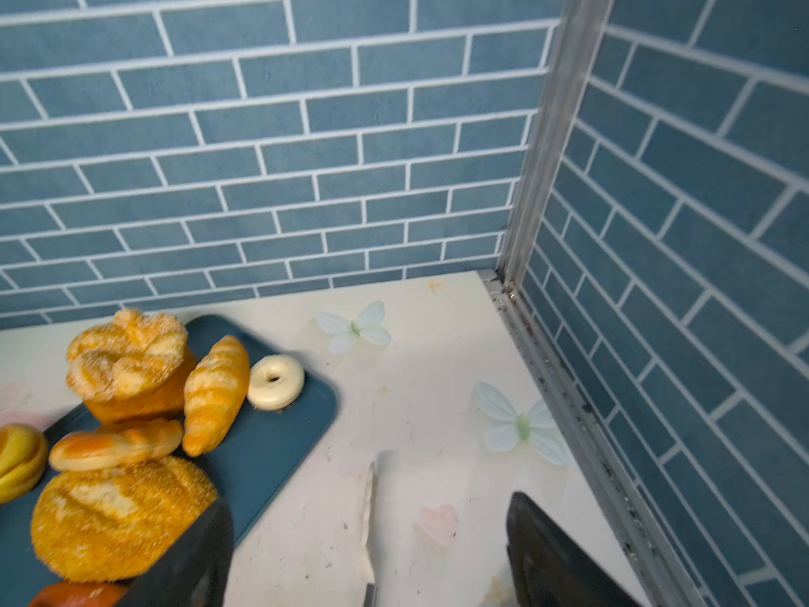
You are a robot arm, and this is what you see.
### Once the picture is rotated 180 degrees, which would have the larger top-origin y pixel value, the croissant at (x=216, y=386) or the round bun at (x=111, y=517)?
The croissant

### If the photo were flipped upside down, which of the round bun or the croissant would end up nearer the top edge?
The round bun

